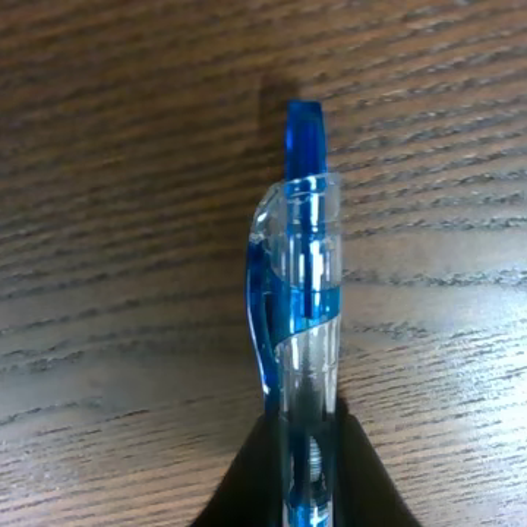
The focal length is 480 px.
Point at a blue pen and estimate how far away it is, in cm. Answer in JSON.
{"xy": [294, 239], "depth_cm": 7.8}
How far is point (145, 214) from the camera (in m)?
0.080
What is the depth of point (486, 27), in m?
0.072
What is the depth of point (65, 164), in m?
0.077
